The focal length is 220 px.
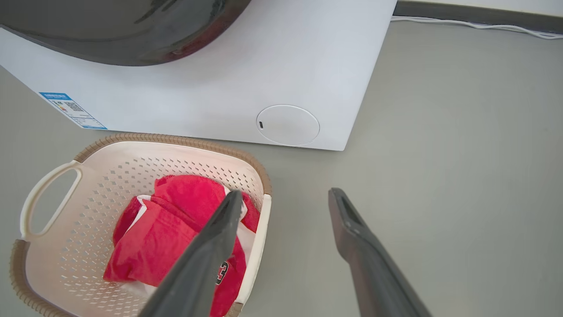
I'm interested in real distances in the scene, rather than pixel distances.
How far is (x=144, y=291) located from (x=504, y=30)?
1224mm

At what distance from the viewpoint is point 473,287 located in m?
0.335

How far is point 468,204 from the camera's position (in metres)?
0.407

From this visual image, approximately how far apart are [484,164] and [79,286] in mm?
732

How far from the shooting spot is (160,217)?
30.3 cm

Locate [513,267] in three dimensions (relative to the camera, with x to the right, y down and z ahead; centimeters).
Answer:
(39.0, 15.4, 34.3)

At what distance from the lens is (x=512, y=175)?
1.407ft

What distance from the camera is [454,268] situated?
353 mm

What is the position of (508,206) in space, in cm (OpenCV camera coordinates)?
(43.3, 5.8, 39.7)

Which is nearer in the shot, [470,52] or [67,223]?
[67,223]

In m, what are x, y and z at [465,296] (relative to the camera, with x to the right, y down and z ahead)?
(0.290, 0.191, 0.330)

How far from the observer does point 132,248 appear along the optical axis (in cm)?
29.7

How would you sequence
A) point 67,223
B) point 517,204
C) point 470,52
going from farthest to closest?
1. point 470,52
2. point 517,204
3. point 67,223

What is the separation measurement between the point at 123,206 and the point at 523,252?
2.246 ft

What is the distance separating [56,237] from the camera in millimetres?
268

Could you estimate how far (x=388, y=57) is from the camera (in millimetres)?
646

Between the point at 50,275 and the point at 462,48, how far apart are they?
1.062m

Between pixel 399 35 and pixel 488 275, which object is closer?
pixel 488 275

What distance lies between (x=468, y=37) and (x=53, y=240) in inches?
44.26

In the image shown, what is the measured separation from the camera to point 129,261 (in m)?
0.296

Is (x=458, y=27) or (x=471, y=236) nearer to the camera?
(x=471, y=236)

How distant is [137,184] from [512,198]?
69.6 centimetres

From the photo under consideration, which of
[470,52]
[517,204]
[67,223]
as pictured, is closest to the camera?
[67,223]
